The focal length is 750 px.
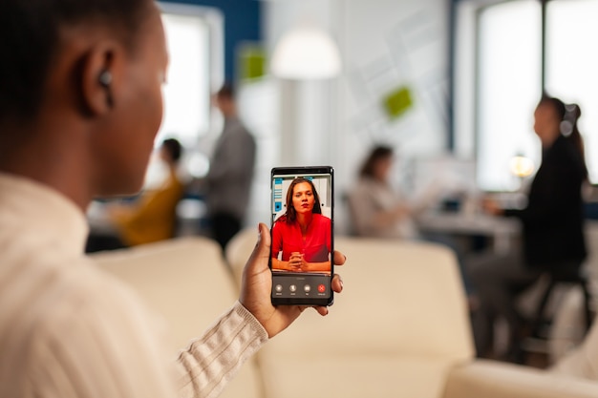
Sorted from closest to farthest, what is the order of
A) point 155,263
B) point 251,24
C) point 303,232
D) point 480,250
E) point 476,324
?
point 303,232 < point 155,263 < point 476,324 < point 480,250 < point 251,24

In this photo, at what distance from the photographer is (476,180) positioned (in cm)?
505

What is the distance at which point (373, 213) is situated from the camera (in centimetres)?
376

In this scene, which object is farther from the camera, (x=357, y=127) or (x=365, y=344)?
(x=357, y=127)

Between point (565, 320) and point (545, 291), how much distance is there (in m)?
0.25

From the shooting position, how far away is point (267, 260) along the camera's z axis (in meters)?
0.64

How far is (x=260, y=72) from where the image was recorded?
6648 millimetres

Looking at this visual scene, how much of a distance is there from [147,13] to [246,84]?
6360 millimetres

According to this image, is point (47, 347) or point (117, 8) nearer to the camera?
point (47, 347)

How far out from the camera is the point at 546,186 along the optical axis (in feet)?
10.2

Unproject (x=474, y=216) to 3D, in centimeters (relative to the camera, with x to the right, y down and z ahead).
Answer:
(112, 11, 480)

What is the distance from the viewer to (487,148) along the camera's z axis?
5.92 meters

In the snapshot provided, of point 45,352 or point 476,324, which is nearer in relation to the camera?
point 45,352

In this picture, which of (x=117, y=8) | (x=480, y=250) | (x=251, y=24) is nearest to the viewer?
(x=117, y=8)

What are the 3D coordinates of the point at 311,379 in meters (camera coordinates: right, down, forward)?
(0.02, 0.30, 1.25)

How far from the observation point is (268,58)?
6.62m

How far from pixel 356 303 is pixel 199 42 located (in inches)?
219

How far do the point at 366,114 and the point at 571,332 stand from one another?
10.7 feet

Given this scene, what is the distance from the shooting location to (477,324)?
140 inches

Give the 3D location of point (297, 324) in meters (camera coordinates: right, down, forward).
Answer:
(0.00, 0.13, 0.78)

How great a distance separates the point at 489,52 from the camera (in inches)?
231

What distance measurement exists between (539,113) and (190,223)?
3062 millimetres

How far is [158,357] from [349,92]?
560 cm
